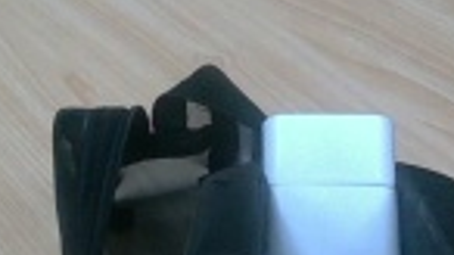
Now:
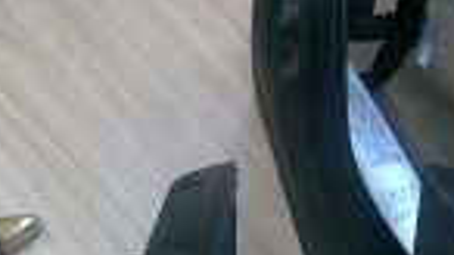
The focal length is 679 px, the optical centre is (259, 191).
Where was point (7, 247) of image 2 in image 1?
out of view
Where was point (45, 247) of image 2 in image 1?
out of view
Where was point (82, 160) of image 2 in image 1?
out of view
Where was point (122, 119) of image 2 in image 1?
out of view
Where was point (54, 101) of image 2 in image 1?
out of view
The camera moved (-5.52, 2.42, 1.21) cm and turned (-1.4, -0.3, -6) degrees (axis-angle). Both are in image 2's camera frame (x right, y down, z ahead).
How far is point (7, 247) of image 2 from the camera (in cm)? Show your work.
In image 1: out of view, so can't triangulate
Estimated depth ≈ 21.2 cm
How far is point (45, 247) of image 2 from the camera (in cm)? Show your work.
In image 1: out of view, so can't triangulate
Estimated depth ≈ 22.0 cm
